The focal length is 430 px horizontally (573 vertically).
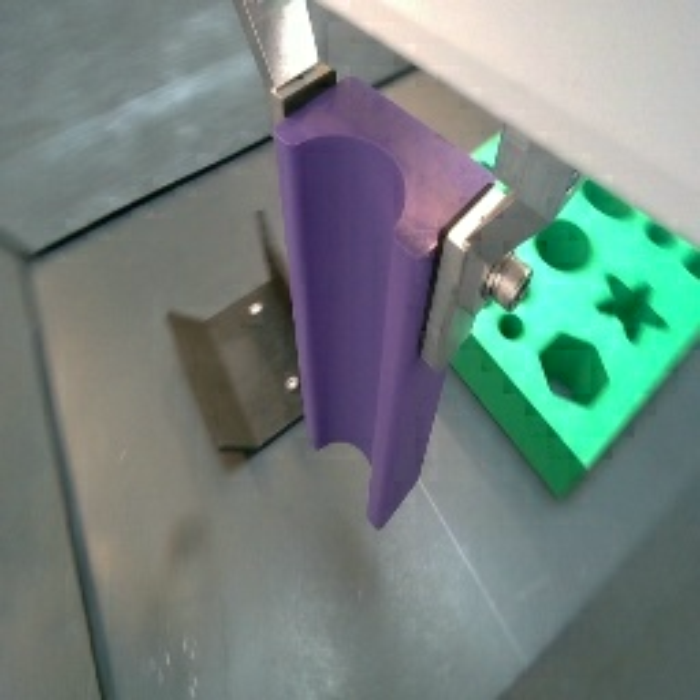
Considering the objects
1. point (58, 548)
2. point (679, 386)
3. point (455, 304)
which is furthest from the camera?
point (679, 386)

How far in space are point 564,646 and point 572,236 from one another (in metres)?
0.27

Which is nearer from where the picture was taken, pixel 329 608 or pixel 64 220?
pixel 329 608

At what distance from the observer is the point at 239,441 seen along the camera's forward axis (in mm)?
342

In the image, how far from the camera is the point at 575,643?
0.906 feet

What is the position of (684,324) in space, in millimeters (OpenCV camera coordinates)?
(278, -18, 343)

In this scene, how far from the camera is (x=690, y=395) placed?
1.218 ft

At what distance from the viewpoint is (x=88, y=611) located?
0.31 m

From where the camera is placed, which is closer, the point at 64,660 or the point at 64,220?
the point at 64,660

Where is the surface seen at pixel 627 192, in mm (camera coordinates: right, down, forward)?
(45, -19, 67)

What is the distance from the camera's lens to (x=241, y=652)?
0.30 meters

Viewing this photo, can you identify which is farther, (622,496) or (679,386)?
(679,386)

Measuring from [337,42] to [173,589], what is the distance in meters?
0.52

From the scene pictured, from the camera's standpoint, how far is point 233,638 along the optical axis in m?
0.30

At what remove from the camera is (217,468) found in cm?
35.6

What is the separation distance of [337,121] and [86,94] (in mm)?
464

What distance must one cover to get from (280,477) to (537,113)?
31.1 centimetres

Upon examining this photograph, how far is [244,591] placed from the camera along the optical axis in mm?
313

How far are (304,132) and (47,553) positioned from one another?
1.017 feet

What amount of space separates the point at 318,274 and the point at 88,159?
43.2 centimetres

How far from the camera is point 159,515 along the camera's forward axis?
13.38 inches

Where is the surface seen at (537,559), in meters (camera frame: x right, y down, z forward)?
(0.145, 0.115, 0.316)

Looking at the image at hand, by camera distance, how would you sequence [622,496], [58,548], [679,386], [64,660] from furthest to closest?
[679,386], [622,496], [58,548], [64,660]
